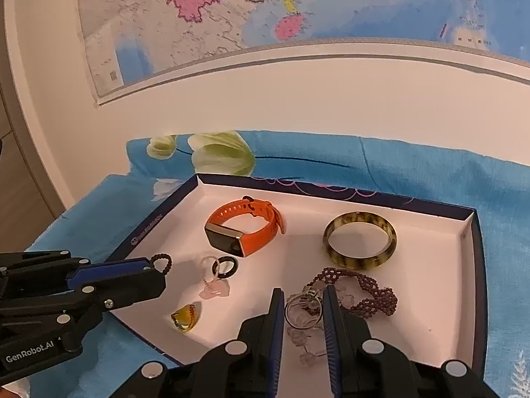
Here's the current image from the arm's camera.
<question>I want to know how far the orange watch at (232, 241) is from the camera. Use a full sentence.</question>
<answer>The orange watch at (232, 241) lies at roughly 0.220 m from the camera.</answer>
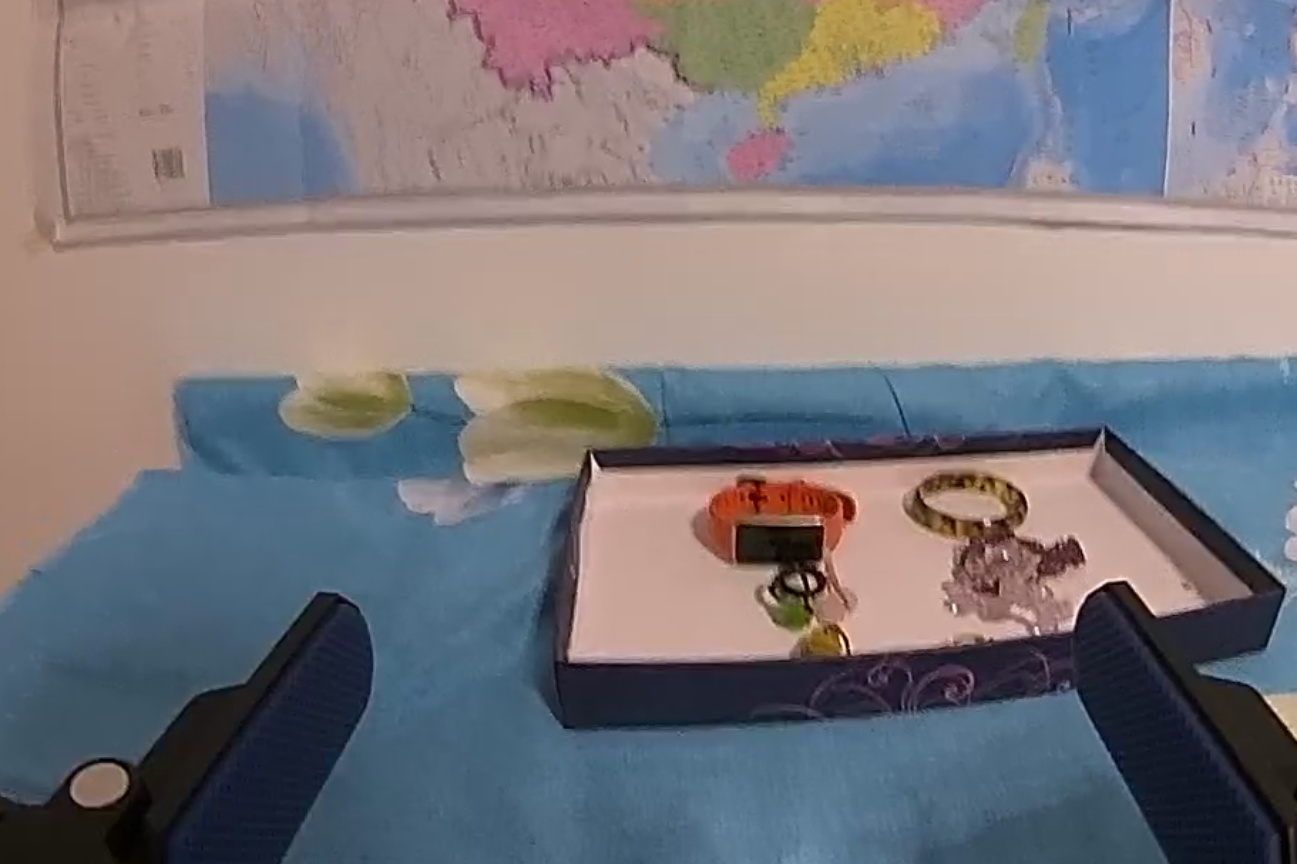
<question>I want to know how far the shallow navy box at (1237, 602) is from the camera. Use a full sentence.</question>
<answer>The shallow navy box at (1237, 602) lies at roughly 0.298 m from the camera.</answer>
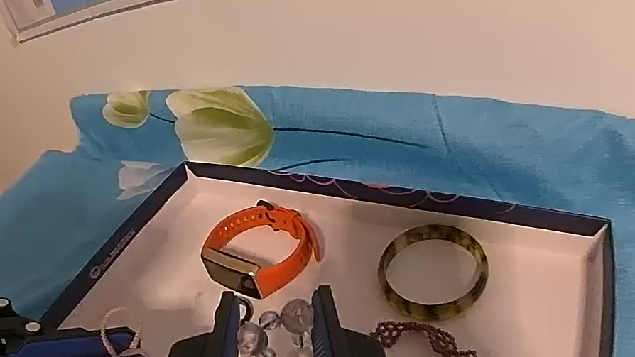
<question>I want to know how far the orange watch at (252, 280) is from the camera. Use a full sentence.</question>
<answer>The orange watch at (252, 280) lies at roughly 0.236 m from the camera.</answer>
